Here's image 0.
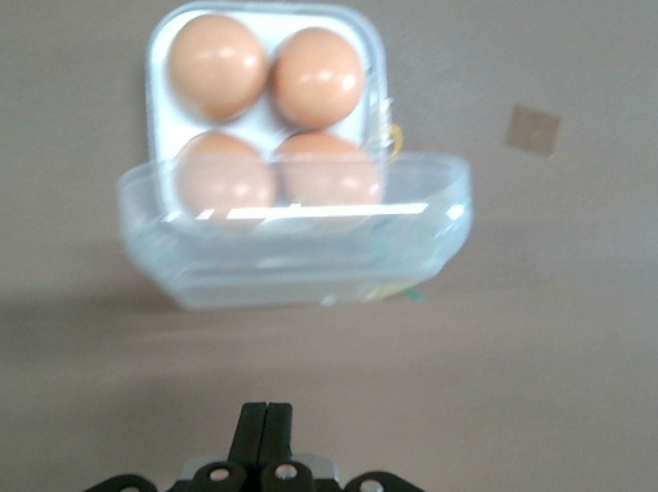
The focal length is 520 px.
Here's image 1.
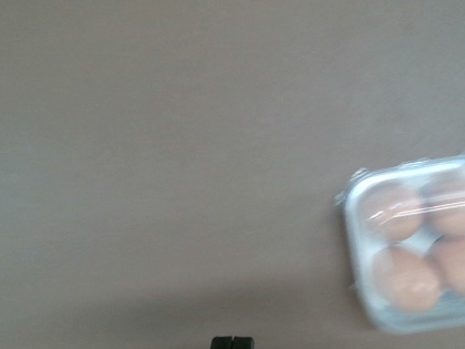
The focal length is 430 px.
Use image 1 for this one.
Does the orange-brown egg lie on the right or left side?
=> right
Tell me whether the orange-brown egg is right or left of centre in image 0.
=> left
